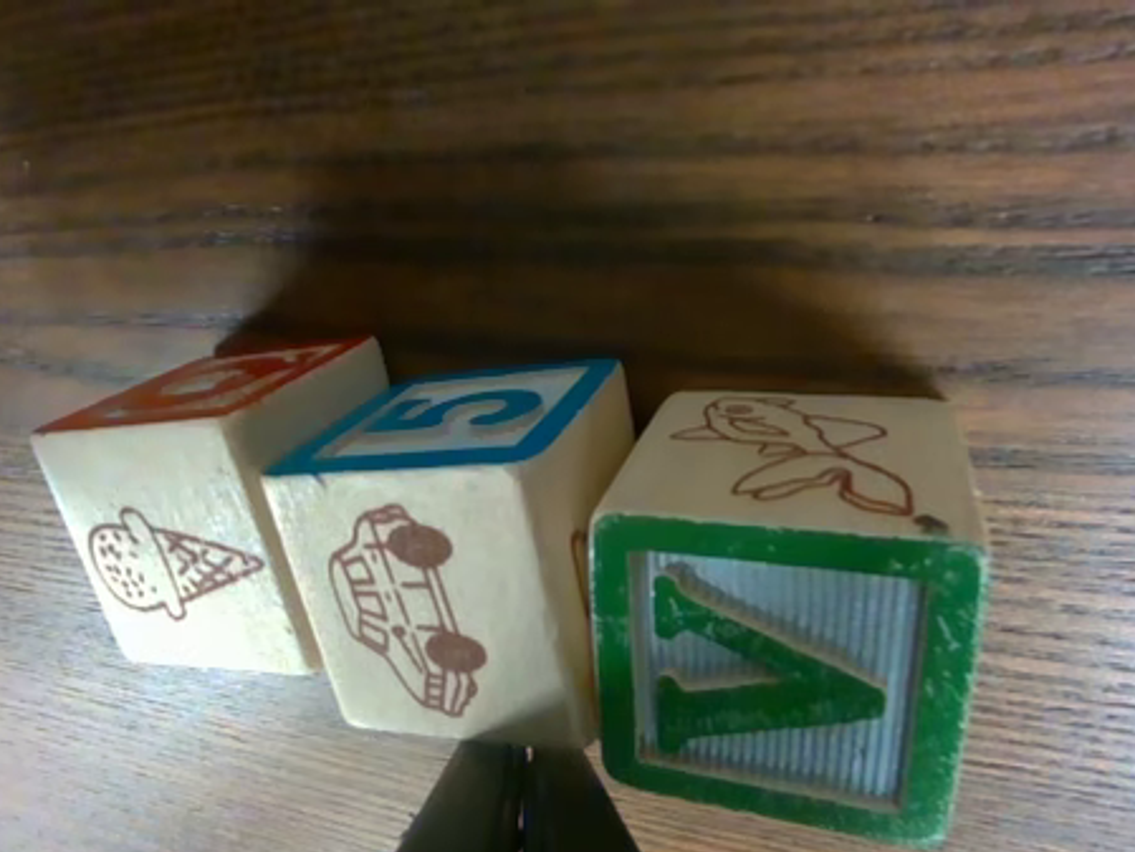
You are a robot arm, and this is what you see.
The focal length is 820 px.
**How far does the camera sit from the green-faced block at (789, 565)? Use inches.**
2.5 in

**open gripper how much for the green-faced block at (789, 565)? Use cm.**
2.9 cm

